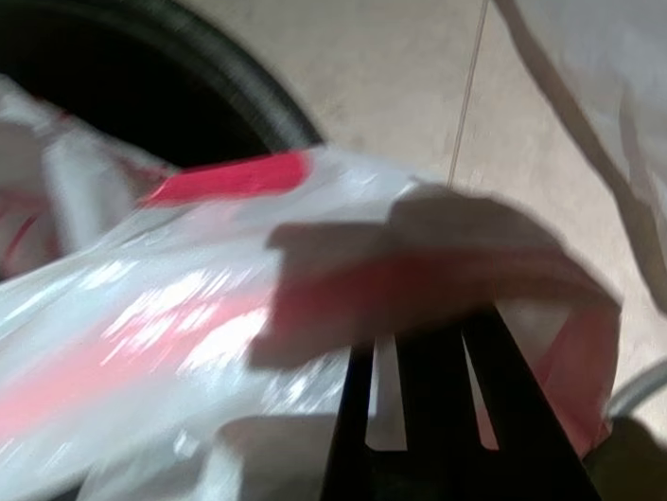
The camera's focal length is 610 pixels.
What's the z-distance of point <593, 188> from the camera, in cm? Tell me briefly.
The z-distance from the camera to point <593, 188> is 40.5 centimeters.

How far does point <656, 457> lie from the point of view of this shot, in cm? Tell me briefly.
From the lens, point <656, 457> is about 36.6 centimeters away.

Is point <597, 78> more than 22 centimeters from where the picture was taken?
yes

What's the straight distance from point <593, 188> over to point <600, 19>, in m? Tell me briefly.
In the real scene, point <593, 188> and point <600, 19> are separated by 0.121 meters, point to point.

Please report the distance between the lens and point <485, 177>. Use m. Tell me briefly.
Looking through the camera, point <485, 177> is about 0.423 meters away.

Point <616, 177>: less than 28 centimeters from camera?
no

